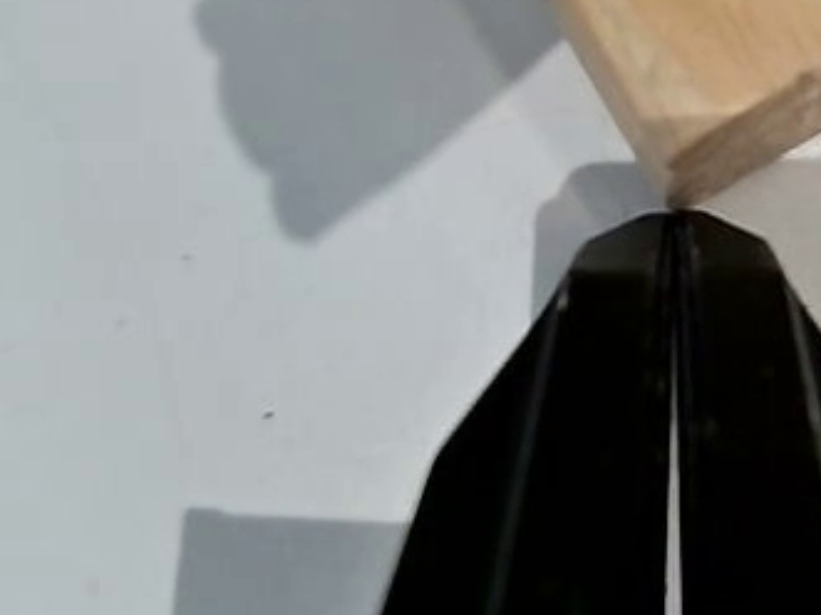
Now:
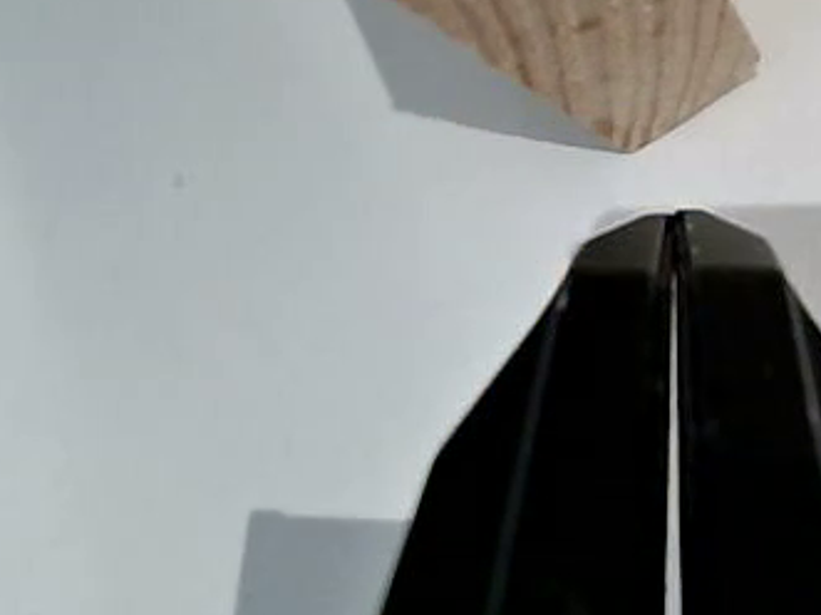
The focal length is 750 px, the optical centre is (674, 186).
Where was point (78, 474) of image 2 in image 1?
[26, 88]
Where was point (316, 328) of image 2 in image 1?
out of view
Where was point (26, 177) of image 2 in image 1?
out of view
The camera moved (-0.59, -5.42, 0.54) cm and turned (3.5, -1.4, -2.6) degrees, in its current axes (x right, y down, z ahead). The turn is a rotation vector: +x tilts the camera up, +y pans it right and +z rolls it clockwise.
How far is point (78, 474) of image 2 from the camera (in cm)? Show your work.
Same point in image 1: (26, 88)
Lens distortion: small
With the camera's turn undone = (26, 88) rotated by (-3.5, 1.4, 2.6) degrees = (66, 108)
Shift in y = 108 - 474 = -366 px
Pixels from centre = 108 - 186 = -78 px
Depth = (focal length × move down - pixels from centre × move ahead) / shift = (750 × (-5.42) - (-78) × 0.54) / (-366) = (-4065 - (-42.12)) / (-366) = -4022.88 / (-366) = 11.0 cm
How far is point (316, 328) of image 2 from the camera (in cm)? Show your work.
Same point in image 1: out of view, so can't triangulate
Estimated depth ≈ 11.1 cm
